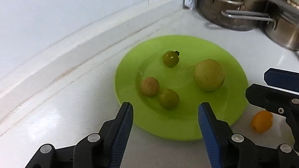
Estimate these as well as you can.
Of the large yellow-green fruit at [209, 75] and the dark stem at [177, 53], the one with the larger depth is the dark stem.
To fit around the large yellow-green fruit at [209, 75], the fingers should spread 0.048 m.
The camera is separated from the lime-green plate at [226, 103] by 0.244 m.
